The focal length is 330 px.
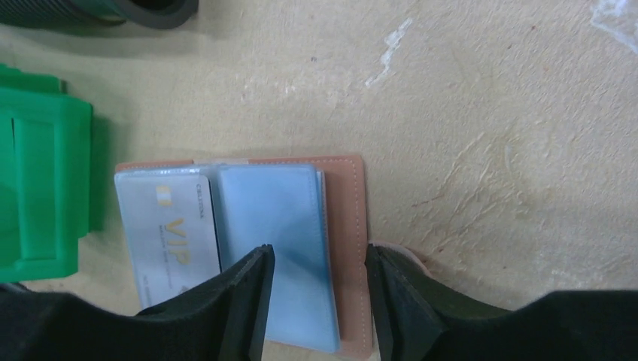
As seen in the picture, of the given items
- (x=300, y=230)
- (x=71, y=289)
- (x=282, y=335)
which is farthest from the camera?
(x=71, y=289)

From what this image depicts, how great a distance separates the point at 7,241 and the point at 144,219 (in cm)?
10.3

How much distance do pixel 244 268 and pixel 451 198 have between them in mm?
87

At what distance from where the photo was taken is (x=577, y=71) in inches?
4.39

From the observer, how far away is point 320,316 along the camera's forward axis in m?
0.156

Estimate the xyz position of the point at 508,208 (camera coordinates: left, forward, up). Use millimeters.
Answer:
(-73, 129, -9)

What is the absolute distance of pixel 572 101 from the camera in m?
0.114

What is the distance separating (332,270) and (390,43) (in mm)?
110

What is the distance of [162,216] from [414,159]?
0.444 ft

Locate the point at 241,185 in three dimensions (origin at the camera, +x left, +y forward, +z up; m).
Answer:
(0.041, 0.159, 0.000)

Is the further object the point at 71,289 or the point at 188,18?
the point at 71,289

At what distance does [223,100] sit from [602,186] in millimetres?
170

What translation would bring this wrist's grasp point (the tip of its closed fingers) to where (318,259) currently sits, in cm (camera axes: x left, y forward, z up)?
(0.1, 0.0, -0.8)

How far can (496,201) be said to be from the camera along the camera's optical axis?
130mm

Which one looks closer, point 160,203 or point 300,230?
point 300,230

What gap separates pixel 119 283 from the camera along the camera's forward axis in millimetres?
245

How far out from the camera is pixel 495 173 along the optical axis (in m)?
0.128

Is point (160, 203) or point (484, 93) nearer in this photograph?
point (484, 93)

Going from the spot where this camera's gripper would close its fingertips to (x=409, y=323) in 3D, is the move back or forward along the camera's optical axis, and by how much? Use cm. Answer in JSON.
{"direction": "back", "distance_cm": 6.6}

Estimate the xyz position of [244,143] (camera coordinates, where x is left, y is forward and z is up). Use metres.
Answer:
(0.042, 0.173, 0.022)

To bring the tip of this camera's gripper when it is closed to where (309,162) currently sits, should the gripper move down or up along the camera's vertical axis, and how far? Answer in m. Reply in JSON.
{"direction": "up", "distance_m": 0.037}

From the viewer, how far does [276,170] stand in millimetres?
149

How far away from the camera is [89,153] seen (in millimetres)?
218

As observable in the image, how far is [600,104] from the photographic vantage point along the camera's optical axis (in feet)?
0.364

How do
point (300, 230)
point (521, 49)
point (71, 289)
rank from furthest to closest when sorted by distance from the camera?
point (71, 289)
point (300, 230)
point (521, 49)

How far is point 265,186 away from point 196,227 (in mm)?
51

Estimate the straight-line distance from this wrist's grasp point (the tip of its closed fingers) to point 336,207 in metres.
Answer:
0.020
